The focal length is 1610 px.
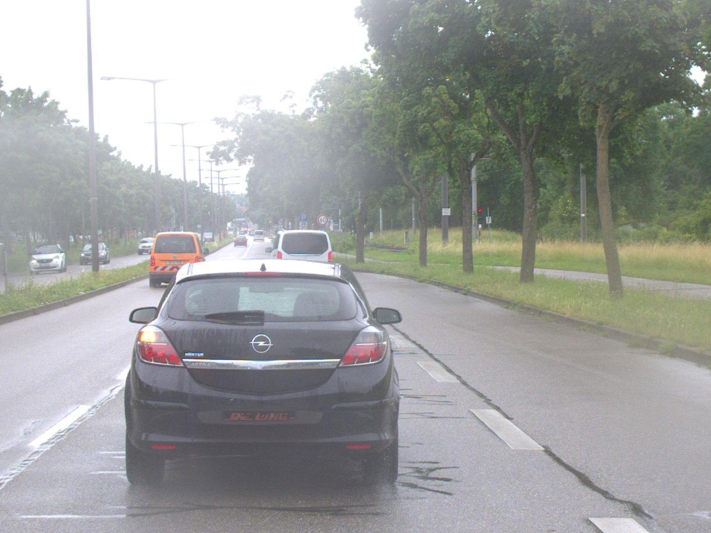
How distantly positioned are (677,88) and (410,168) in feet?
148

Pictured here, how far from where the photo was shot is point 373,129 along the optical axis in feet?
257

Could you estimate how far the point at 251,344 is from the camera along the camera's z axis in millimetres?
8945

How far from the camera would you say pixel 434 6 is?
47.5 metres

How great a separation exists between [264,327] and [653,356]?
14301mm

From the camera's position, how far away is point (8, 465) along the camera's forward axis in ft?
36.5

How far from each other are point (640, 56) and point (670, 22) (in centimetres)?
137

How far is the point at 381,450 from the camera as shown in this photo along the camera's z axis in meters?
9.03

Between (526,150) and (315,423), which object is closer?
(315,423)

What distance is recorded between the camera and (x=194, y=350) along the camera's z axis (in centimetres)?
897

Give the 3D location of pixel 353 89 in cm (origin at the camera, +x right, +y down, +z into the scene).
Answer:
(-10, -867, 7953)

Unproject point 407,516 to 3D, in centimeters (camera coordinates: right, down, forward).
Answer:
(29, 139, 907)

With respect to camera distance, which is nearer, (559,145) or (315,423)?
(315,423)

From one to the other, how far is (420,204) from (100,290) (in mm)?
36789

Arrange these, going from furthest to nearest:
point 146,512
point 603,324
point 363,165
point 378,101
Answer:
point 363,165, point 378,101, point 603,324, point 146,512

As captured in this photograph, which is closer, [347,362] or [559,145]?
[347,362]

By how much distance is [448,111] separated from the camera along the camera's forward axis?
2134 inches

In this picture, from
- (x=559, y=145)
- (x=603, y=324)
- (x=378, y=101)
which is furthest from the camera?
(x=378, y=101)

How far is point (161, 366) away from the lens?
911cm

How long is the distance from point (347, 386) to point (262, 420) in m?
0.52

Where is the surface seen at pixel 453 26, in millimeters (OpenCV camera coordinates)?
(2621, -6413, 43406)

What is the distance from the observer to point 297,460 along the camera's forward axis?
8.91 meters

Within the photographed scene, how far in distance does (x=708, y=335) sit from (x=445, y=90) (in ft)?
106
